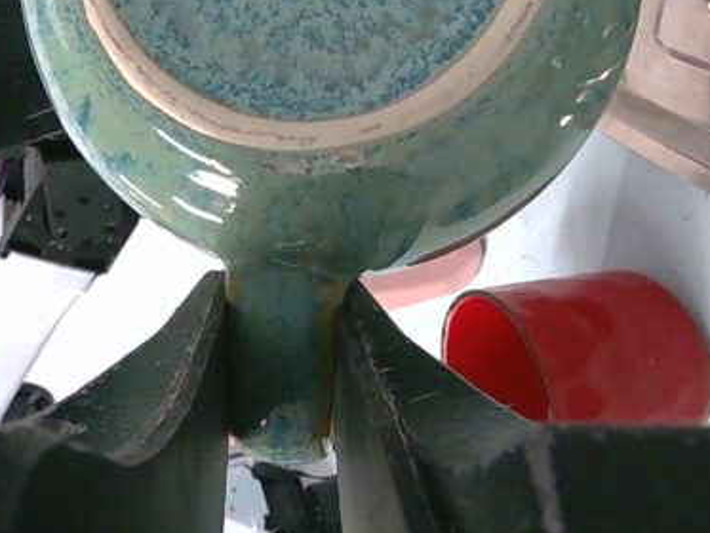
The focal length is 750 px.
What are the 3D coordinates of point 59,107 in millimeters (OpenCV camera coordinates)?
(-45, -24, 109)

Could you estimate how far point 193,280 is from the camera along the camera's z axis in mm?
915

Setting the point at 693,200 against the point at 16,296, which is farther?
the point at 16,296

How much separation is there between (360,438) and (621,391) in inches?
10.40

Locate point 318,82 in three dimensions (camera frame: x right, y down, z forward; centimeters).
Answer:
(-0.5, -2.6, 10.2)

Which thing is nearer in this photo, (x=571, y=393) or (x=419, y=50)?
(x=419, y=50)

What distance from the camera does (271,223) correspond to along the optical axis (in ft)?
0.355

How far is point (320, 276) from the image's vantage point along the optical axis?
0.389 ft

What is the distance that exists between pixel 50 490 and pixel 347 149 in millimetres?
73

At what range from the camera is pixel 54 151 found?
0.326m

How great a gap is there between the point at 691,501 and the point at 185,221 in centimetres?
8.9

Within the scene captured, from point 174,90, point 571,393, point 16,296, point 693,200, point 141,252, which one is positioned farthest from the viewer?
point 141,252

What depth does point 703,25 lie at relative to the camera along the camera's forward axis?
0.301 m

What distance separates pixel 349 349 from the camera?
10.0 cm

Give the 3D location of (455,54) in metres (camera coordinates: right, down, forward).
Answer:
(0.014, -0.030, 0.103)

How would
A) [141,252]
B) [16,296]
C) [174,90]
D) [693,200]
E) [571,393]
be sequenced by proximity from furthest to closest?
[141,252], [16,296], [693,200], [571,393], [174,90]

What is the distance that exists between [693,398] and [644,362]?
0.094 feet

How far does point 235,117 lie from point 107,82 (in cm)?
1.9

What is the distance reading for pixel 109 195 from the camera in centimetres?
34.9

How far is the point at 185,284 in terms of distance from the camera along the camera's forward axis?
0.913 metres

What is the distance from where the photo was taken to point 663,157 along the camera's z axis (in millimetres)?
323
